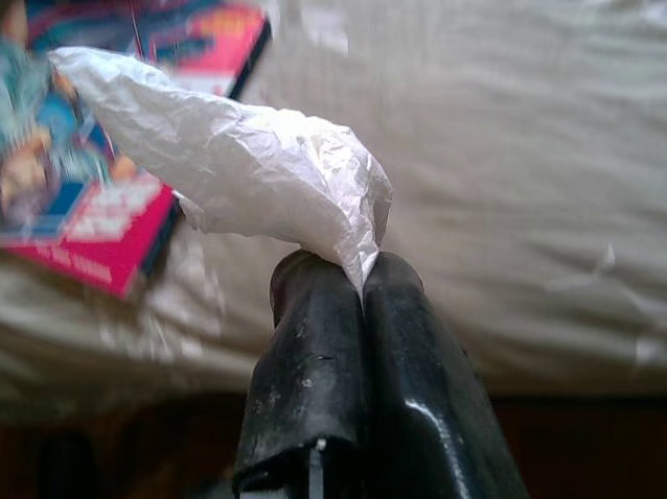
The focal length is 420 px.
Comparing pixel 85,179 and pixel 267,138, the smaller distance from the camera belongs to pixel 267,138.
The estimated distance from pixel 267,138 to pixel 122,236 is 21.1 cm.
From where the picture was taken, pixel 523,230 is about 27.9 cm away.
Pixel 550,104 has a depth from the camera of 30.2 cm.
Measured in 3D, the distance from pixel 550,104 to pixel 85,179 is 32.2 cm.
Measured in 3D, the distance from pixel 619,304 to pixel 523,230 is 8.3 cm.
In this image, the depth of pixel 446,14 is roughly 31.6 cm.
